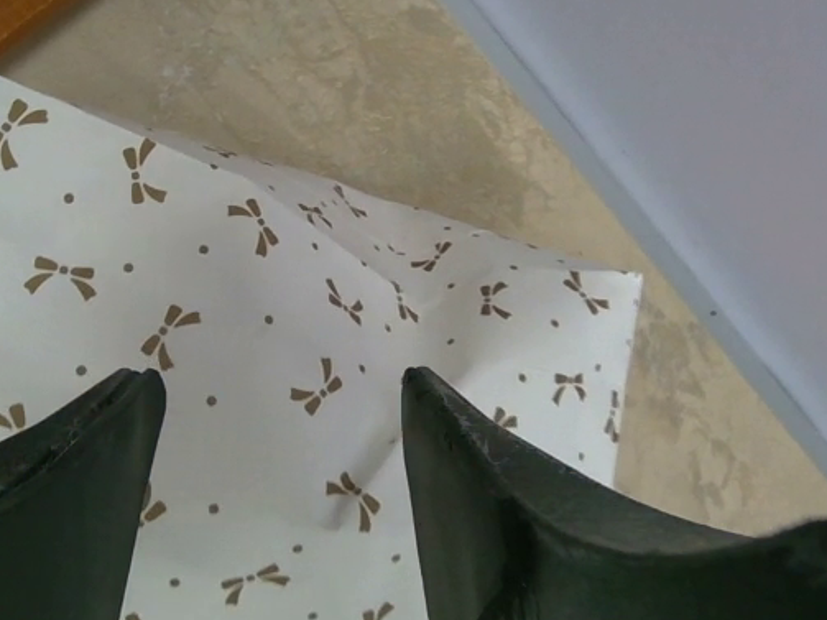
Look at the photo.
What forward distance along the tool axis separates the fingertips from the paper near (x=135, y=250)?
5.0 centimeters or so.
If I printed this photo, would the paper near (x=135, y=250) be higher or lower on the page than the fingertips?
In the photo, the paper near (x=135, y=250) appears higher than the fingertips.
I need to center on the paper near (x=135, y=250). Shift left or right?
I'm going with left.
